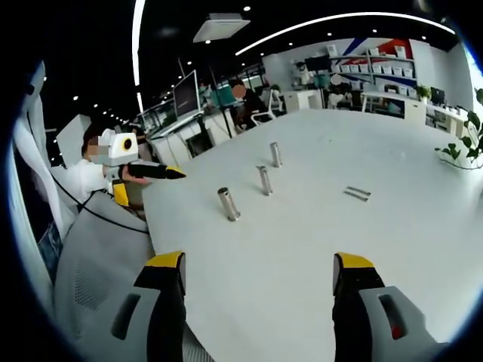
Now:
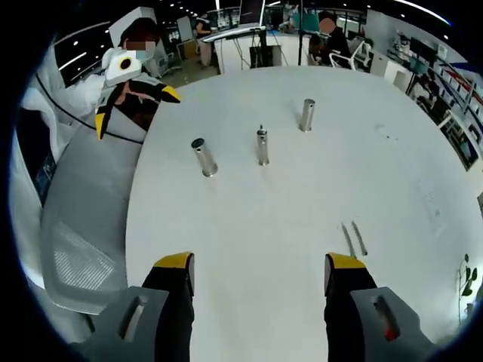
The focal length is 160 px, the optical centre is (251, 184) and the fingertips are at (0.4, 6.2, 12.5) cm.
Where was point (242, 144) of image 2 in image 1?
[245, 188]
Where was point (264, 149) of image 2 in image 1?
[267, 180]
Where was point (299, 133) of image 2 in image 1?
[276, 169]
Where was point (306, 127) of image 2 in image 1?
[279, 163]
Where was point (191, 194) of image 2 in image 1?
[229, 237]
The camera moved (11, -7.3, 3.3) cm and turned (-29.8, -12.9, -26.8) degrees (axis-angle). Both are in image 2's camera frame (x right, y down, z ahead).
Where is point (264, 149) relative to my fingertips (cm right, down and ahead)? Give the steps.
In image 1: (267, 180)
Lens distortion: small
With the camera's turn undone = (267, 180) rotated by (29.8, 12.9, 26.8) degrees = (332, 107)
Shift in x = 332 - 264 = 68 px
Pixels from centre = 332 - 251 = 81 px
Depth = (focal length × move right - pixels from centre × move ahead) / shift = (160 × 11 - 81 × 3.3) / 68 = (1760 - 267.3) / 68 = 1492.7 / 68 = 22.0 cm
Right of the camera = (x - centre x) × depth / focal length = (264 - 251) × 22.0 / 160 = 1.8 cm
Down from the camera = (y - centre y) × depth / focal length = (149 - 184) × 22.0 / 160 = -4.8 cm
Offset = (right, down, depth) - fingertips = (1.8, -4.8, 22.0) - (0.4, 6.2, 12.5) = (1.4, -11.0, 9.5) cm
Between the fingers? no
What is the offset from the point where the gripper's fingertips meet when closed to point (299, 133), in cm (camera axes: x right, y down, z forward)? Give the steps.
In image 1: (276, 169)
Lens distortion: too large to triangulate
Depth ≈ 28.8 cm
Right of the camera ≈ 9.4 cm
Down from the camera ≈ -9.9 cm
Offset = (right, down, depth) - fingertips = (9.4, -9.9, 28.8) - (0.4, 6.2, 12.5) = (9.0, -16.1, 16.3) cm
Between the fingers? no
